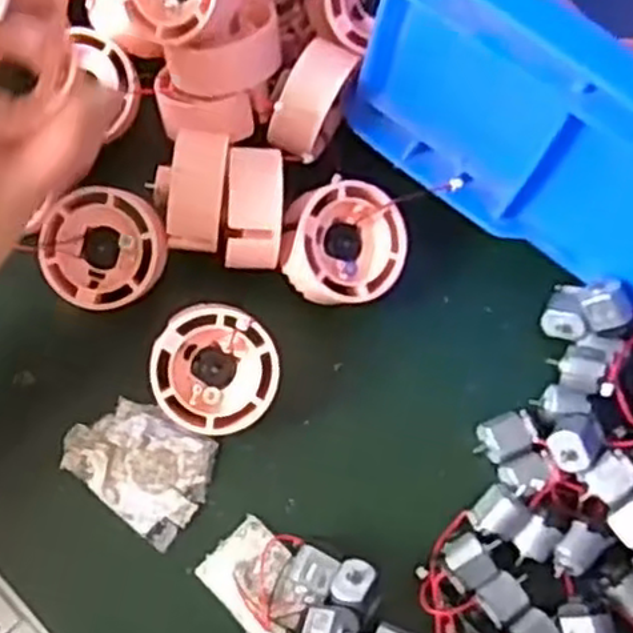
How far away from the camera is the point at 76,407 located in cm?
42.9

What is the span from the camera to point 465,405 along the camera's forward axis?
419mm

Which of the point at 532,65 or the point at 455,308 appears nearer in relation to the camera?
the point at 532,65

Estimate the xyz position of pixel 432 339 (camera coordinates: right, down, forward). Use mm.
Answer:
(54, 11, 430)

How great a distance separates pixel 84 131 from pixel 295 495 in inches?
7.15

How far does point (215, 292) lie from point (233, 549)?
12.4 centimetres

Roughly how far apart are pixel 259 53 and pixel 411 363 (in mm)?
162

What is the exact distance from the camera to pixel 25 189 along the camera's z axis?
0.302 meters

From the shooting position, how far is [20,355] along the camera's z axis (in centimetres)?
41.5

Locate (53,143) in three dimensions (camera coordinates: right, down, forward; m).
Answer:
(-0.095, -0.062, 0.309)

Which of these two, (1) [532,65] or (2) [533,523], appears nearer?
(1) [532,65]

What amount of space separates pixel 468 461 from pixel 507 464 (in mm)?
18

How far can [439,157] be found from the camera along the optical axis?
0.418 meters

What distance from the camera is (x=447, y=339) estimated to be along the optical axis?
16.95 inches

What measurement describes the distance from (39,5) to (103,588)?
0.287m

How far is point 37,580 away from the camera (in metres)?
0.435

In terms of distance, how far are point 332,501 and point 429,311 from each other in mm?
105

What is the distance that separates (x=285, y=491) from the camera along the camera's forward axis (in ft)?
1.278

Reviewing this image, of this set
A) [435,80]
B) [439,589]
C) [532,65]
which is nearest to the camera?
[532,65]

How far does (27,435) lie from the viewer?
42.6 centimetres

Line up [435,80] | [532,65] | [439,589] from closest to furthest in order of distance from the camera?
[532,65]
[439,589]
[435,80]

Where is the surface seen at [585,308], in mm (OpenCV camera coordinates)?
(116, -3, 405)
